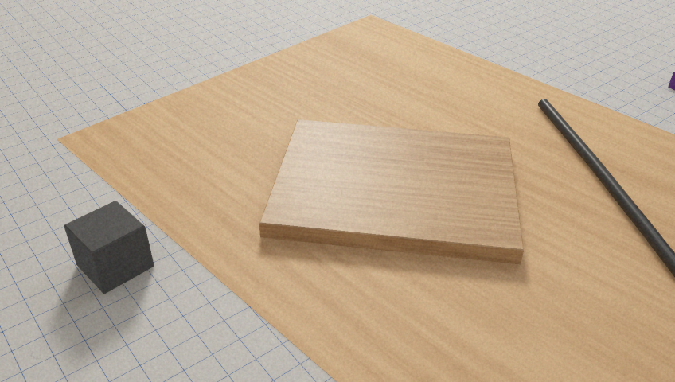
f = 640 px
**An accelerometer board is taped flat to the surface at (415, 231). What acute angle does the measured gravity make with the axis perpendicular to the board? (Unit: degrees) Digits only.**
0

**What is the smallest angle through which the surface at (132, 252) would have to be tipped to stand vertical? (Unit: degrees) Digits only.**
0

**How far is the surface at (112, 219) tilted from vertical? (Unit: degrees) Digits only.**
90

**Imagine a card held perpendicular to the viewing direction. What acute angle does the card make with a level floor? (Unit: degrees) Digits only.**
52

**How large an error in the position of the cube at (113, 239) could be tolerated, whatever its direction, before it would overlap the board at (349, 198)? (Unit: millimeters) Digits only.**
50

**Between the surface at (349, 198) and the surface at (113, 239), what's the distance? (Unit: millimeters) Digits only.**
112

